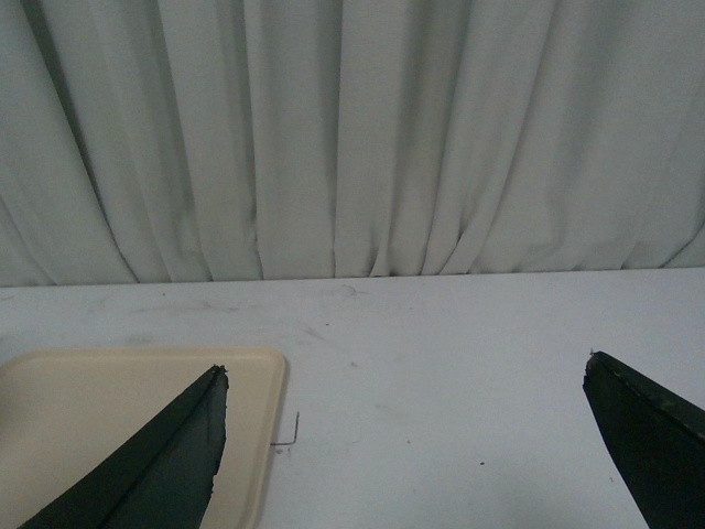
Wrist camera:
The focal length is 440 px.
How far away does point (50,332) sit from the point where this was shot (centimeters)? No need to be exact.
about 52 cm
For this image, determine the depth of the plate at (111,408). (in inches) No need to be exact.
about 17 in
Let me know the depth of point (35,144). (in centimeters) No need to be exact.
about 48 cm
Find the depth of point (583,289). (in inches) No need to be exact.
about 23 in
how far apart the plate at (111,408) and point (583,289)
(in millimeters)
about 583 mm
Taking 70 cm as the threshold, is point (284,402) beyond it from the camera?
nope
